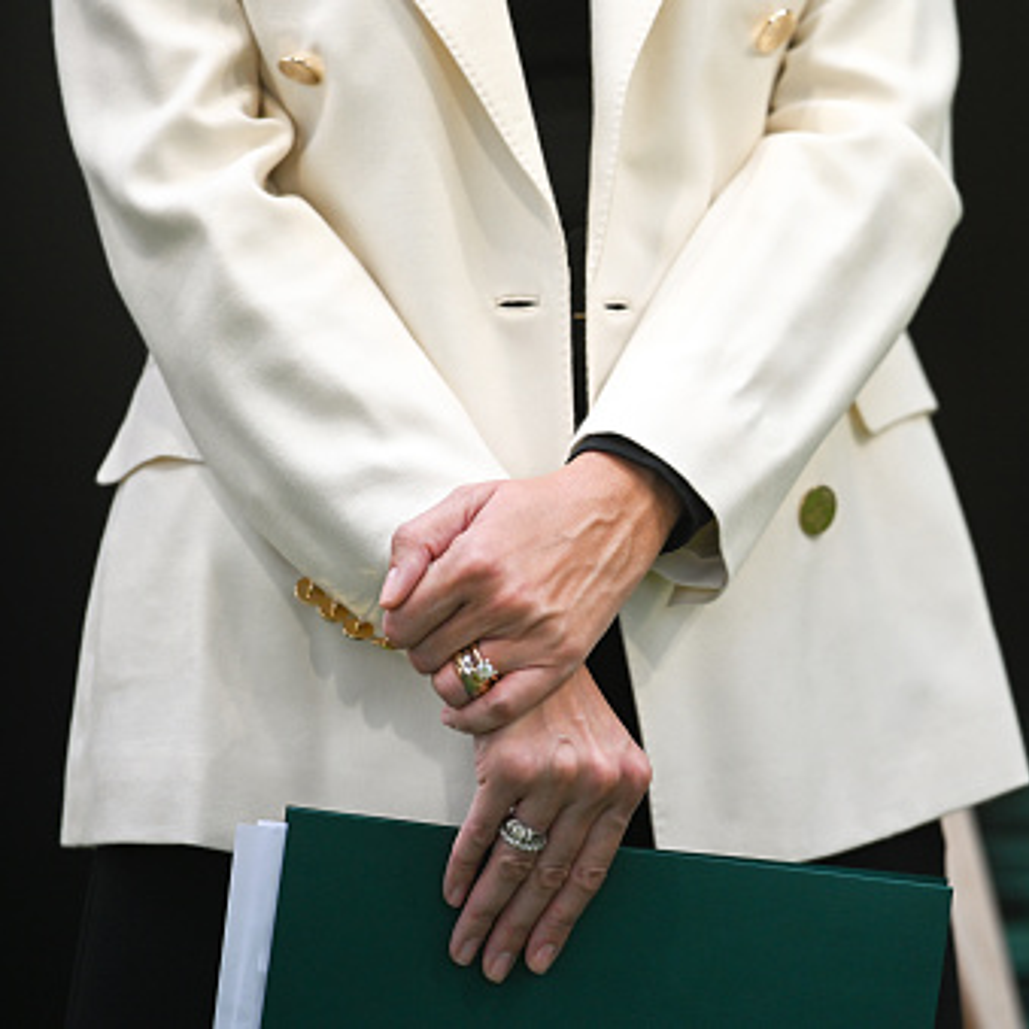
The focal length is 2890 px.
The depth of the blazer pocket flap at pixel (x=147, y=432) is 1.39 m.
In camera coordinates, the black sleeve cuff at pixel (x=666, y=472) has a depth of 1.28 m.
